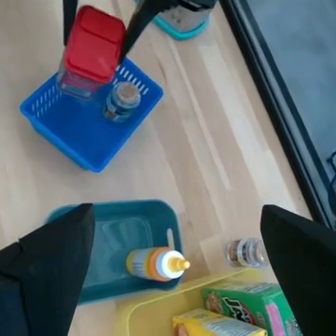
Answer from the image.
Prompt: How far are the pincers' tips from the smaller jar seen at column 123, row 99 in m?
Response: approximately 0.296 m

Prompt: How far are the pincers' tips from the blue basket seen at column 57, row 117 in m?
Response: approximately 0.329 m

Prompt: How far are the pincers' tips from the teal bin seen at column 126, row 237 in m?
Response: approximately 0.294 m

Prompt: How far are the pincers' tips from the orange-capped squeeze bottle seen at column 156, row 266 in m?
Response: approximately 0.218 m

